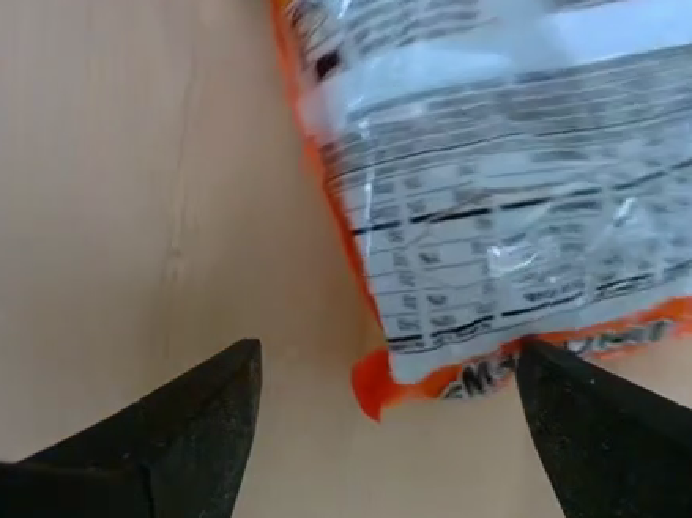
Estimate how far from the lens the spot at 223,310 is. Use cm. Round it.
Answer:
12 cm
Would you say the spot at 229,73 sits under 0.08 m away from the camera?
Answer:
No
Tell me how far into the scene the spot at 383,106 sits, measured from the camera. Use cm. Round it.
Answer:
9 cm
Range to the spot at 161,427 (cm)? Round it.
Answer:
7 cm
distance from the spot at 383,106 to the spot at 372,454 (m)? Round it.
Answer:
0.08 m
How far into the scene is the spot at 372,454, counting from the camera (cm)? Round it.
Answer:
12 cm
